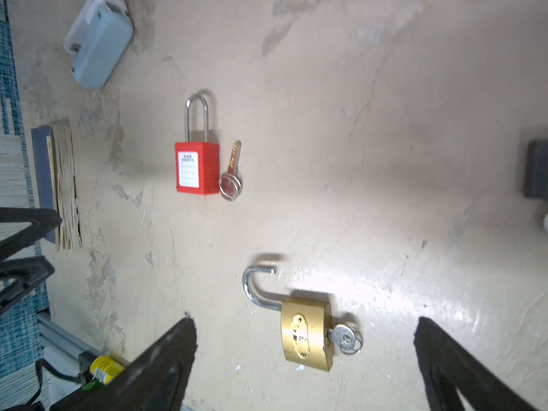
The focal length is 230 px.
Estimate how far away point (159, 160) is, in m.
0.27
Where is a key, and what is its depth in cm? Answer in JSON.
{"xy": [231, 183], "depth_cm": 21.6}
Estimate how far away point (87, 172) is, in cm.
34.5
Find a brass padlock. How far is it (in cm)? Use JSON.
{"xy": [310, 336], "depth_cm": 18.0}
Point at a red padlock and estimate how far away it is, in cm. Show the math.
Position in the image: (196, 154)
Opposite edges: (196, 94), (197, 194)
Span in the image = √((197 − 196)² + (194 − 94)²) = 100 px
Real span ≈ 9.4 cm
Depth = focal length × real span ÷ span in the image = 230 × 9.4 ÷ 100 = 21.6 cm
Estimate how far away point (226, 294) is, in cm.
24.0
